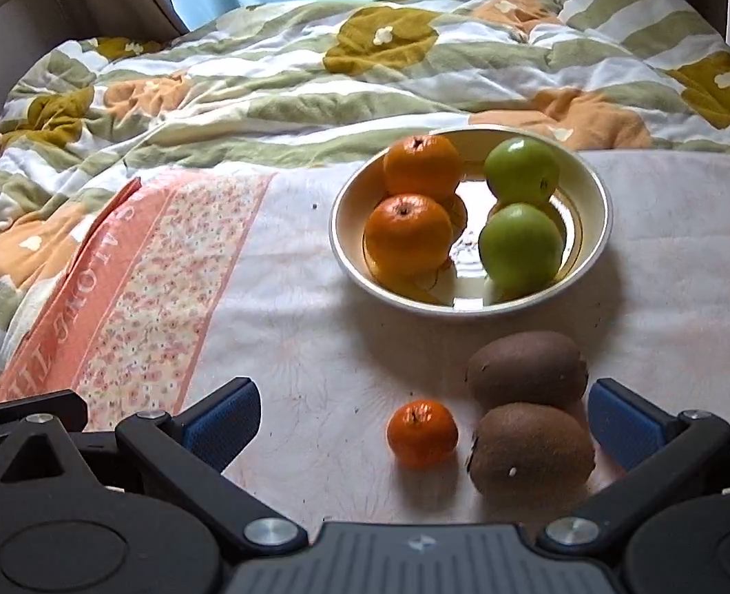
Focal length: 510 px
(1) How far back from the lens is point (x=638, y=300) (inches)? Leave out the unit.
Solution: 12.1
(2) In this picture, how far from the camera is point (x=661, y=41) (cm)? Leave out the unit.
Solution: 83.8
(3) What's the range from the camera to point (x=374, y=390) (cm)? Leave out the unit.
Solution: 31.1
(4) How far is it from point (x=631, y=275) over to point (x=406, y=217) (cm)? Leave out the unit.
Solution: 16.1
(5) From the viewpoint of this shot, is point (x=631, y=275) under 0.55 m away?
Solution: yes
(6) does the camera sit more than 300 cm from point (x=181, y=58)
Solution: no
